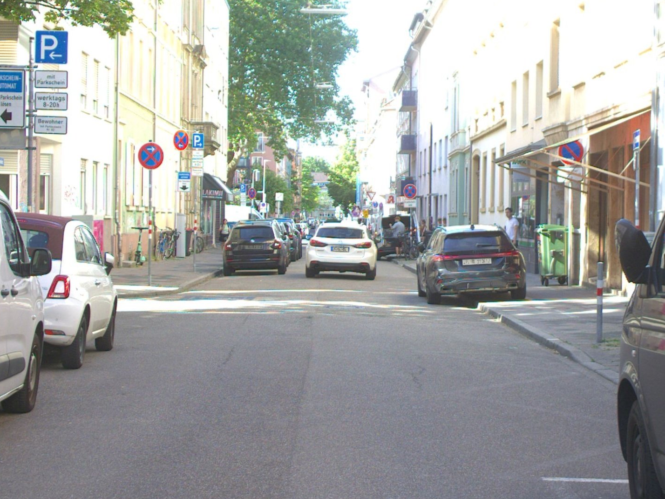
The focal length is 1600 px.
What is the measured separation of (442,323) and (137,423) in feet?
40.7

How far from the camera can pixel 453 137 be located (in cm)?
7991

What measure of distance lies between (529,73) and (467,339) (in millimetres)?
27465

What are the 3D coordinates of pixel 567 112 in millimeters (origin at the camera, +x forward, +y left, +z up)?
(38726, -5712, 3313)

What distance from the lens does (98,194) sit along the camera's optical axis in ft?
134

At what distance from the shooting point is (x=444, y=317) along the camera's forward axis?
25.4 metres

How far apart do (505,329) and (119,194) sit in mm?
23103

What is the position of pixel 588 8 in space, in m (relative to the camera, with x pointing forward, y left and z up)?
(36.62, -5.88, 5.50)

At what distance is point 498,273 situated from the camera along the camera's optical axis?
2903cm

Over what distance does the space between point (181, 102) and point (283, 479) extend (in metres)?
50.7

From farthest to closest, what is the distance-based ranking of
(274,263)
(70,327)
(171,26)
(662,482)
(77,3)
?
1. (171,26)
2. (274,263)
3. (77,3)
4. (70,327)
5. (662,482)

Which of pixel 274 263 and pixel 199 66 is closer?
pixel 274 263

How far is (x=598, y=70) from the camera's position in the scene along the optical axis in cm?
3626

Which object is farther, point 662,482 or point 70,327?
point 70,327

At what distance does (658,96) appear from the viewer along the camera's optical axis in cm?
2791

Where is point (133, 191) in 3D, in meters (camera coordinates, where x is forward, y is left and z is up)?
(46.91, 5.85, 1.70)

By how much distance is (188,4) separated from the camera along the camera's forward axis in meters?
61.5

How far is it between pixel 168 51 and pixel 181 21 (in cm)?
385

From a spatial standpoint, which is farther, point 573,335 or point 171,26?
point 171,26

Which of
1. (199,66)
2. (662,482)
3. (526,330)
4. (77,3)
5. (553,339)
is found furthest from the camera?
(199,66)

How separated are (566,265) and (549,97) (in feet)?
28.7

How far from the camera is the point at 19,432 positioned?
1133cm

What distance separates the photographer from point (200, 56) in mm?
65283
